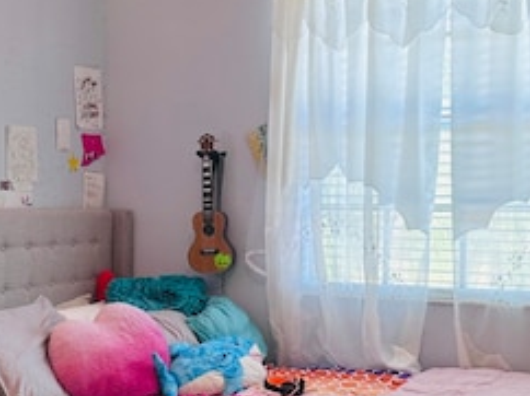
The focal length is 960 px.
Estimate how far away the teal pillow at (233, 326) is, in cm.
396.3
